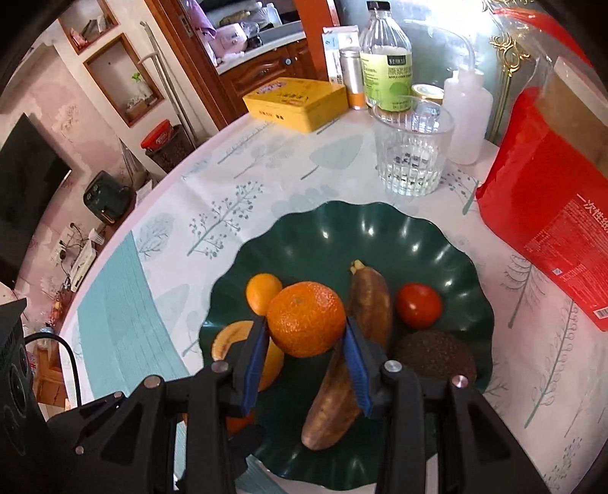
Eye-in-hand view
Range to point (x=312, y=338)? Tell me briefly. Around 10.3 centimetres.
Range to point (x=496, y=295)? Tell me briefly. Around 16.0 centimetres.
Range to point (x=431, y=439)? Tell me briefly. Around 11.1 centimetres.
Range to point (x=401, y=243)? Tell me briefly. Around 18.9 centimetres.
Range to point (x=250, y=82)? Tell me briefly. Around 94.4 centimetres.
Range to point (x=384, y=414)? Tell me briefly. Around 6.5 centimetres.
